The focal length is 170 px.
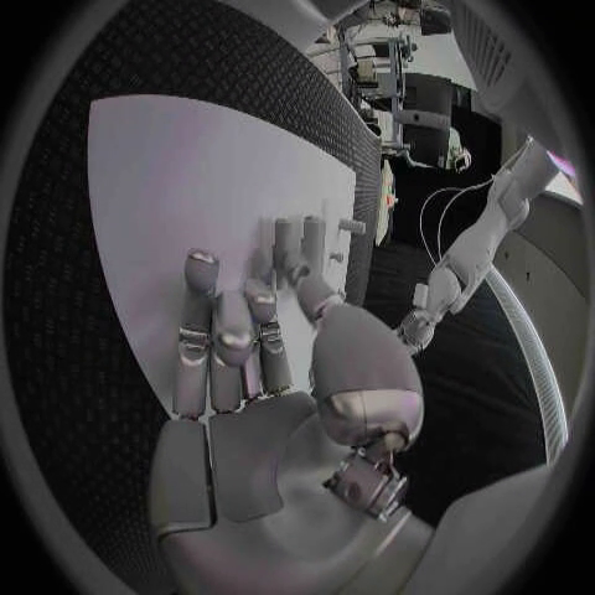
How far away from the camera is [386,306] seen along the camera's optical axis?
1281 mm

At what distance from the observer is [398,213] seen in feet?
6.842

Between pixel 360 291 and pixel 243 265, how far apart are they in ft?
1.815

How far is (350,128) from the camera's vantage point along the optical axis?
24.5cm

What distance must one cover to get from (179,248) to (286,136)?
12.6 centimetres

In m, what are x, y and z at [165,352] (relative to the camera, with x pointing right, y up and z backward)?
(-0.083, -0.029, -0.085)

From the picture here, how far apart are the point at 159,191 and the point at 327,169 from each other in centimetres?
20.7

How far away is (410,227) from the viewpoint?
2.062m

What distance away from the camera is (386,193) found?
3.994 feet

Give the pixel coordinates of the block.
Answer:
(288, 247)

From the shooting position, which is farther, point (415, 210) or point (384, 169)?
point (415, 210)

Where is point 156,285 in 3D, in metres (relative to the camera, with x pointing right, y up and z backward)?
(-0.078, 0.005, -0.075)

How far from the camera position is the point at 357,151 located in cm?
29.7

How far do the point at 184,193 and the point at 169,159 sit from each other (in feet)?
0.062

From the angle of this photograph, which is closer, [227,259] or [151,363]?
[151,363]

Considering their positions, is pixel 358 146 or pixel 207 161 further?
pixel 358 146

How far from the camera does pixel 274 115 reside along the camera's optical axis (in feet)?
0.366

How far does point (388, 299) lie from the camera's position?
52.72 inches
